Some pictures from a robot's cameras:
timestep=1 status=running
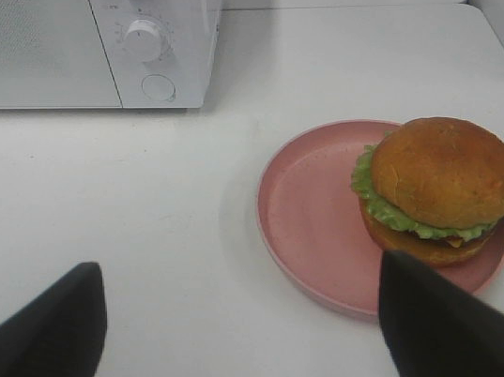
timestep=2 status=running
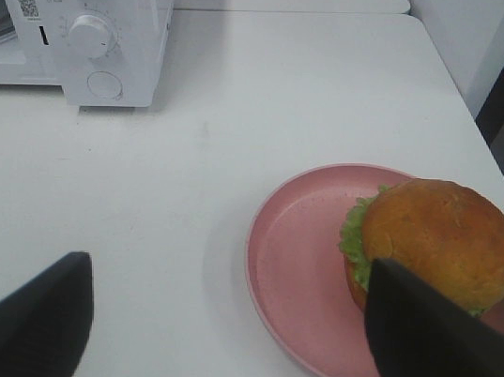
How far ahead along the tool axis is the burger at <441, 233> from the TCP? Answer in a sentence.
The approach-axis offset between the TCP and the burger at <441, 233> is 17 cm.
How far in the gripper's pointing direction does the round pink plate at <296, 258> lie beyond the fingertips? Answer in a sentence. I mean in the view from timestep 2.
Moving straight along its axis, the tool tip reaches the level of the round pink plate at <296, 258> after 25 cm.
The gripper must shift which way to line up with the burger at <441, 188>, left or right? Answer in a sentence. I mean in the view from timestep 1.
Horizontally, the burger at <441, 188> is offset from the gripper to the right.
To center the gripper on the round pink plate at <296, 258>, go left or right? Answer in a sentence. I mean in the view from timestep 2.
Compared with the jaws, the round pink plate at <296, 258> is off to the right.
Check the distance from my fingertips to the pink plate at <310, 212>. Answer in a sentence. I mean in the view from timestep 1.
The gap between the jaw tips and the pink plate at <310, 212> is about 32 cm.
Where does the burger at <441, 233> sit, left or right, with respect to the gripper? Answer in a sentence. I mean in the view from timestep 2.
The lateral correction needed for the burger at <441, 233> is to the right.
